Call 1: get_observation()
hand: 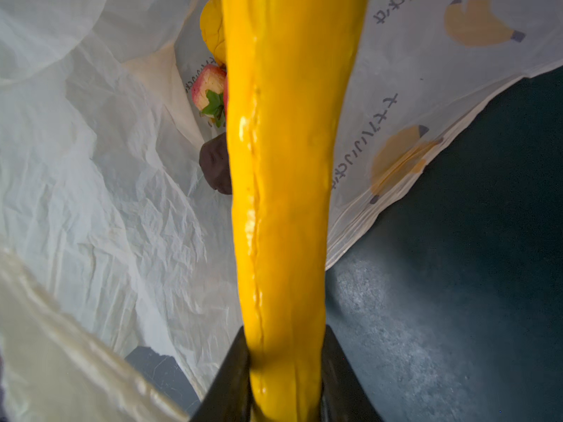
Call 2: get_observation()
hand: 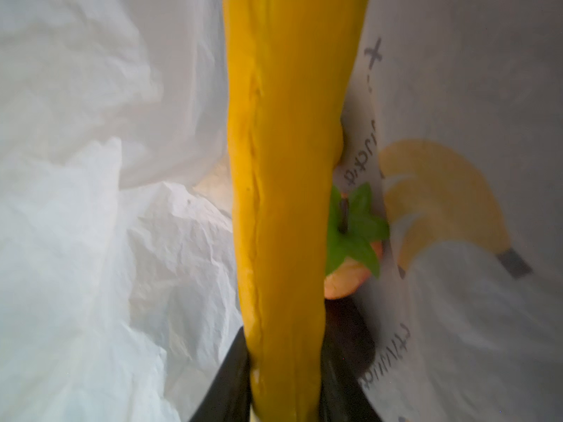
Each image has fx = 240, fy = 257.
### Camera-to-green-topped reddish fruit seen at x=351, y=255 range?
The green-topped reddish fruit seen at x=351, y=255 has a depth from the camera of 0.120 metres.

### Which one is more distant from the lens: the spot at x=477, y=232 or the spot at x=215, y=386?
Ranking the spot at x=477, y=232 and the spot at x=215, y=386 by depth, the farther comes out as the spot at x=477, y=232.

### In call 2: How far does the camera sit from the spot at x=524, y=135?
Measured from the camera, the spot at x=524, y=135 is 0.073 metres away.

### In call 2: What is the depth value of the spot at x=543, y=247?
The distance from the camera to the spot at x=543, y=247 is 0.074 metres.

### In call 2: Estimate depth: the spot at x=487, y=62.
By my estimate, the spot at x=487, y=62 is 0.077 metres from the camera.

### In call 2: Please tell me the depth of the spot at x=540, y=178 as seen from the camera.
The estimated depth of the spot at x=540, y=178 from the camera is 0.072 metres.

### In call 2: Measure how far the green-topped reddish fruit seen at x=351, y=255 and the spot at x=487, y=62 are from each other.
A straight line from the green-topped reddish fruit seen at x=351, y=255 to the spot at x=487, y=62 would be 0.086 metres long.

